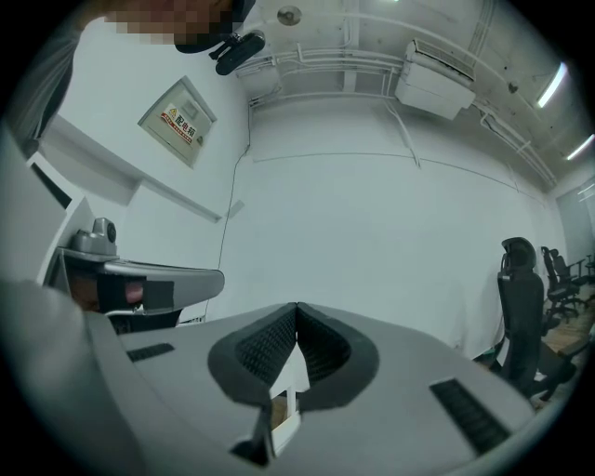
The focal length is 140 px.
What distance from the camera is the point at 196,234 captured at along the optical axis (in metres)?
0.835

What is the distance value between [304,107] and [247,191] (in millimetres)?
1230

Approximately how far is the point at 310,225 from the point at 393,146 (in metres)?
1.107

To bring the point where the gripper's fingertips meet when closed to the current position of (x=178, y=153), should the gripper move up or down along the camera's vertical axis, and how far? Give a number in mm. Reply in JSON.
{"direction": "up", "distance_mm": 547}

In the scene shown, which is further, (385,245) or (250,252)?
(250,252)

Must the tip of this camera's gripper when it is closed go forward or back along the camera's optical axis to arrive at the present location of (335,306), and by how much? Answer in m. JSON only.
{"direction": "forward", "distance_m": 0.745}

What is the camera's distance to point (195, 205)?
2.618 ft

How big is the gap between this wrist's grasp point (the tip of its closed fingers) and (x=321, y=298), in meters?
0.865

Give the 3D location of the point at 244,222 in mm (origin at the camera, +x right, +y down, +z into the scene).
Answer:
(-424, -116, 1099)

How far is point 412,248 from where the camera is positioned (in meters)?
0.836

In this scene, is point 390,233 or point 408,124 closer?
point 390,233

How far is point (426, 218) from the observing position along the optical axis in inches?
33.69

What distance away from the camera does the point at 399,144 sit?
102.1 centimetres

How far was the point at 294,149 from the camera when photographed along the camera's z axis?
3.864ft

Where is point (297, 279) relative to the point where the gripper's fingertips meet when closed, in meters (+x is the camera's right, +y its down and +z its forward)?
(0.012, 0.235, 0.824)

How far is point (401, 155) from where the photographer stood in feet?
3.267

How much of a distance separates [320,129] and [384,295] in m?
1.537

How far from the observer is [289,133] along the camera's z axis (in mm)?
1233

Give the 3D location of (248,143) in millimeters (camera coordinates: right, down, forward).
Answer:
(-517, -995, 1296)

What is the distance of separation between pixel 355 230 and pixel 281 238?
532 mm

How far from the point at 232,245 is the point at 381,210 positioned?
1175mm

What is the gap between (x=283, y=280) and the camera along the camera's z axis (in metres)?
0.946

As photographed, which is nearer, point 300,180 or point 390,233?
point 390,233

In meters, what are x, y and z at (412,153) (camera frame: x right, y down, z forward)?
(1.073, -0.776, 0.980)

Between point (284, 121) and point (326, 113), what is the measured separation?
0.464m
